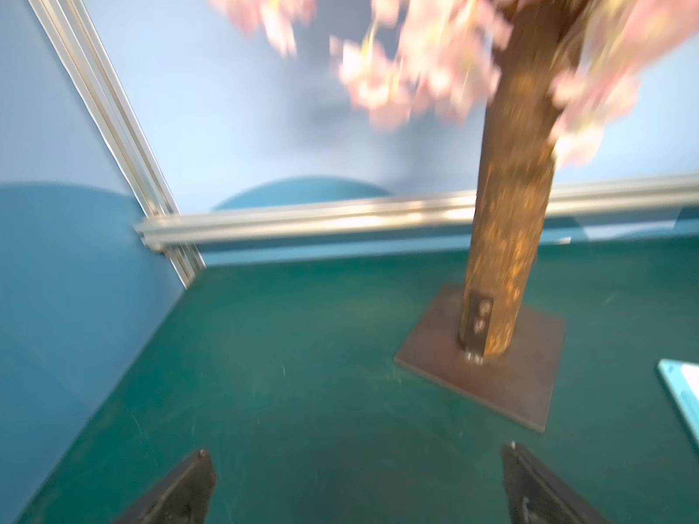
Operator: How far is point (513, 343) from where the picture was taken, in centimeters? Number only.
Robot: 28
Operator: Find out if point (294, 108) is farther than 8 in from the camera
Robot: yes
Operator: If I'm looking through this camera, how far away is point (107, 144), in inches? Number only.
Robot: 14
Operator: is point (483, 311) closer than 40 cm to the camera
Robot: yes
